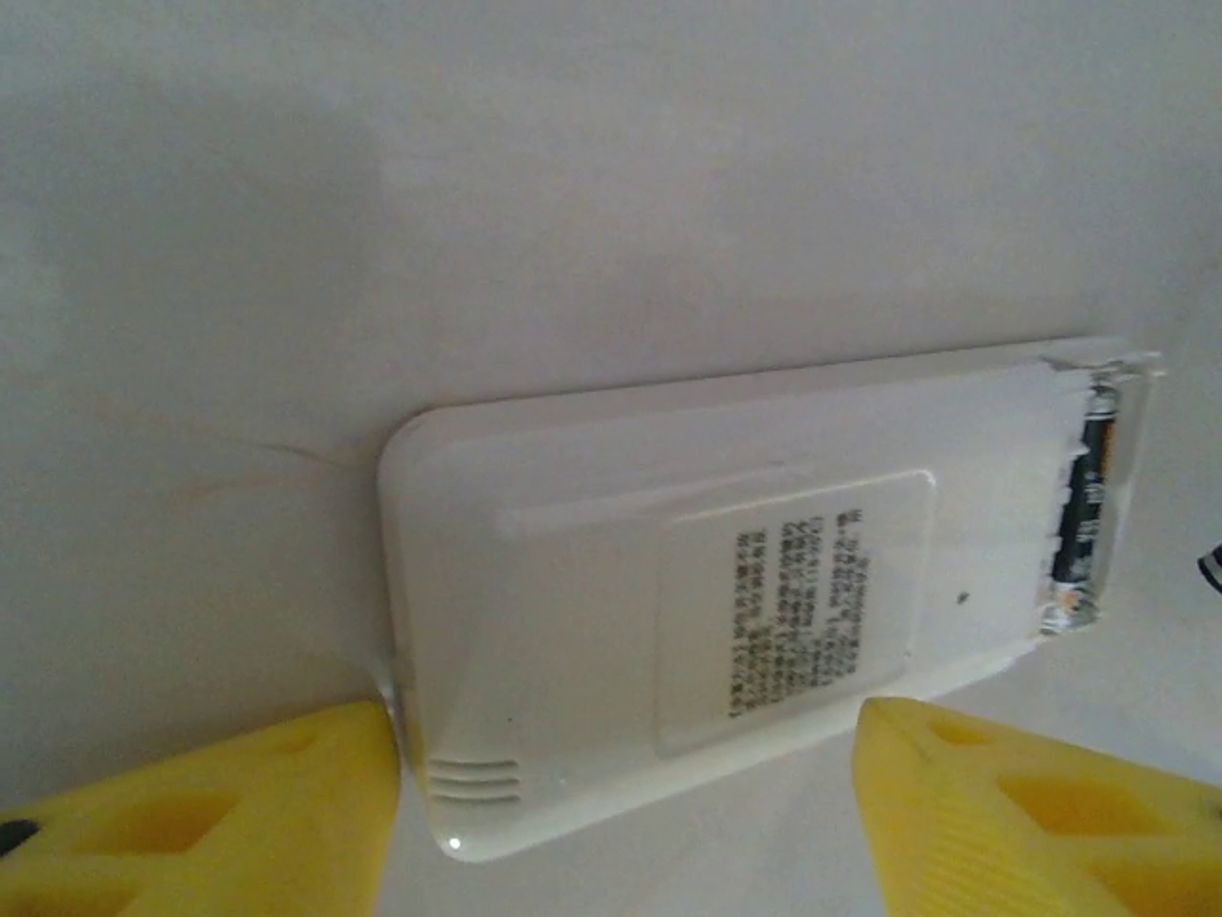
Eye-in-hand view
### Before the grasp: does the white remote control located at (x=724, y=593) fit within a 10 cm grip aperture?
Yep

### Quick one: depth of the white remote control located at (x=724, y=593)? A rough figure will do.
9 cm

